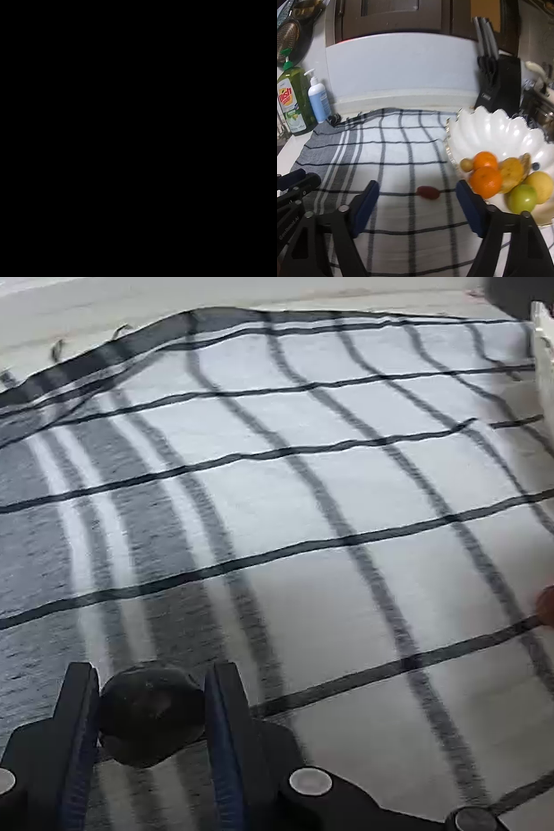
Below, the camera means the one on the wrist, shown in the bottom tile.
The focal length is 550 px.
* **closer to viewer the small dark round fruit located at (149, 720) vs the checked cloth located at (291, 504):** The small dark round fruit.
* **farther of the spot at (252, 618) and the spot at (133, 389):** The spot at (133, 389).
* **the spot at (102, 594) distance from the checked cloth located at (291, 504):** 9.3 centimetres.
